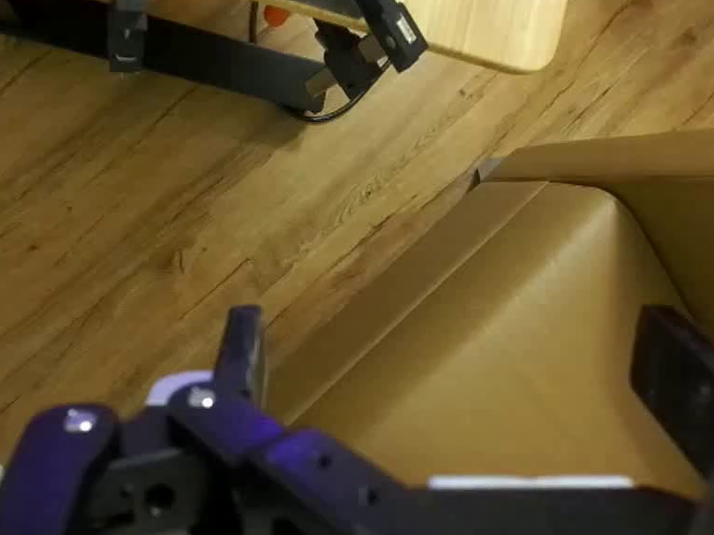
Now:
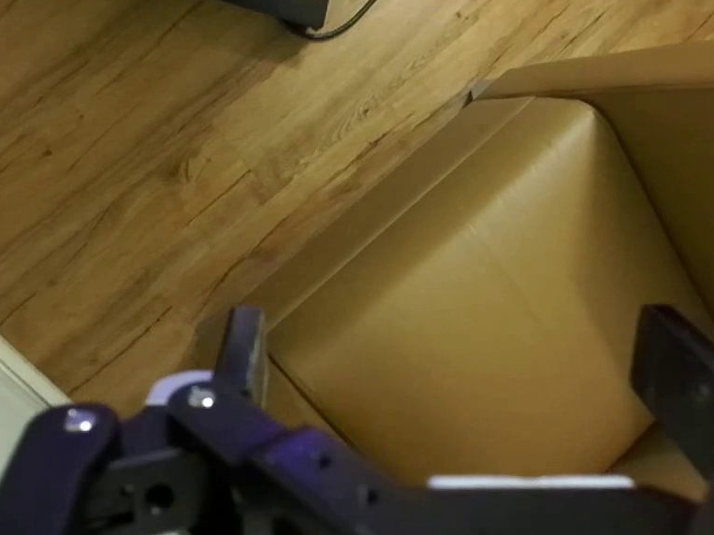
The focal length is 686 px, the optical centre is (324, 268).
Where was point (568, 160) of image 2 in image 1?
[589, 254]
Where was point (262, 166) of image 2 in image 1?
[260, 254]
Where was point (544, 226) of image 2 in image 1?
[568, 327]
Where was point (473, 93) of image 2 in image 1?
[480, 172]
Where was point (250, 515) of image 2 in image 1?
on the gripper
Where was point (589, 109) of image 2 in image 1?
[609, 199]
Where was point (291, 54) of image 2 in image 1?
[289, 138]
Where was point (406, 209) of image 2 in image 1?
[415, 303]
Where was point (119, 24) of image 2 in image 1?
[109, 113]
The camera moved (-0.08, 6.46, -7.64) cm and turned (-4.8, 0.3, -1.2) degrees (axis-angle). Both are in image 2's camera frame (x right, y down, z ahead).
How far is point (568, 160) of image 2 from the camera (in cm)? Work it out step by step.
In image 1: (589, 254)
Lens distortion: small
Without the rotation = (589, 254) rotated by (4.8, -0.3, 1.2) degrees = (587, 202)
Disparity in y = 202 - 160 = 42 px
Pixels from centre = 202 - 268 = -66 px
Depth = (focal length * move down - pixels from centre * move ahead) / disparity = (686 * 6.46 - (-66) * (-7.64)) / 42 = (4431.56 - 504.24) / 42 = 3927.32 / 42 = 93.5 cm
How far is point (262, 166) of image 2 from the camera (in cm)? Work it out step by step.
In image 1: (260, 254)
Lens distortion: small
Without the rotation = (260, 254) rotated by (4.8, -0.3, 1.2) degrees = (257, 195)
Disparity in y = 195 - 166 = 29 px
Pixels from centre = 195 - 268 = -73 px
Depth = (focal length * move down - pixels from centre * move ahead) / disparity = (686 * 6.46 - (-73) * (-7.64)) / 29 = (4431.56 - 557.72) / 29 = 3873.84 / 29 = 133.6 cm
